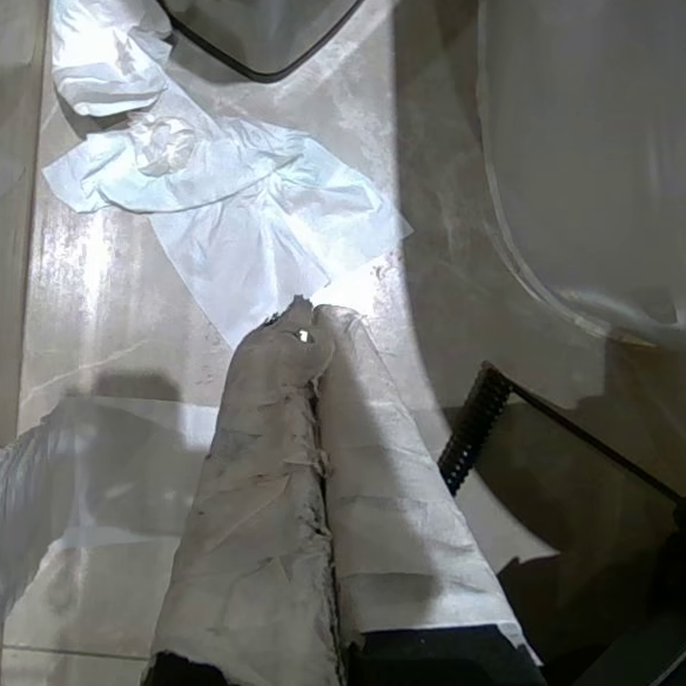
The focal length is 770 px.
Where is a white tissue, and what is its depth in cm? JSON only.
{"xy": [112, 26], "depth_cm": 54.3}
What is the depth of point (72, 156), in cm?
57.2
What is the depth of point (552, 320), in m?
0.60
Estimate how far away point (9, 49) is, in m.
0.50
